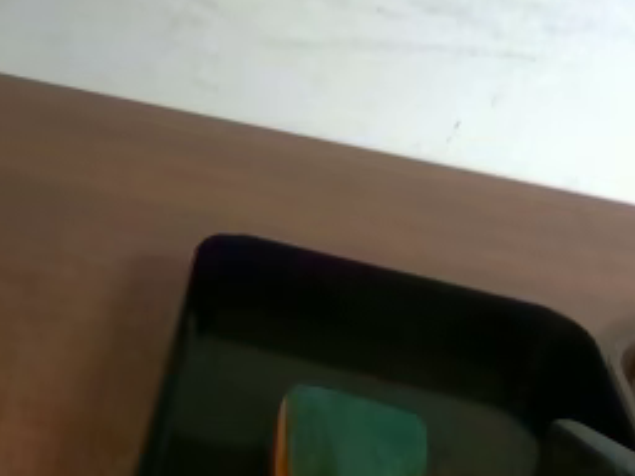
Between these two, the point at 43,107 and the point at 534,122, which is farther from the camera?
the point at 534,122

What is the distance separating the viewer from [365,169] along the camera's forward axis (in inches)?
24.25

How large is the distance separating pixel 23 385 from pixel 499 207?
0.39 metres

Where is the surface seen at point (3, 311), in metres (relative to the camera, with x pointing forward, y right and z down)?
(0.370, -0.150, 0.036)

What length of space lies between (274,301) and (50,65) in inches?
12.51

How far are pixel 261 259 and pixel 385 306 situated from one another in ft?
0.21

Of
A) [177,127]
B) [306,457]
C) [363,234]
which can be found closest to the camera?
[306,457]

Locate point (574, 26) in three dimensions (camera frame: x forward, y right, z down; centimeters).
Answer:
(60.6, 17.6, -15.0)

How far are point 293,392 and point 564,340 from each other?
5.80 inches

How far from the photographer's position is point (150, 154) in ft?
1.80

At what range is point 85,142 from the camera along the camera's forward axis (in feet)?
1.77

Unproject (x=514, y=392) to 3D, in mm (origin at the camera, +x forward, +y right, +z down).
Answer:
(420, 91, 74)

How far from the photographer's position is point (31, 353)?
35.3 cm

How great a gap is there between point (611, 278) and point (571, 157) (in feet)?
0.42

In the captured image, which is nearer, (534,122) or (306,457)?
(306,457)

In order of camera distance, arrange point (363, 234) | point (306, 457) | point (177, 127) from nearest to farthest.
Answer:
1. point (306, 457)
2. point (363, 234)
3. point (177, 127)

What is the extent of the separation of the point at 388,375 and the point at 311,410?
0.09 metres

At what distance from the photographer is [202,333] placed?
0.39 m

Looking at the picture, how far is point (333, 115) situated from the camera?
0.64 m

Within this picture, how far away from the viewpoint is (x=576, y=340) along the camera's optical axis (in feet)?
1.34

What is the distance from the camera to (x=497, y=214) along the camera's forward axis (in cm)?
60.4

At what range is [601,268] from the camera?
57.2 cm

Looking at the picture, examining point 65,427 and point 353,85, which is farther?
point 353,85
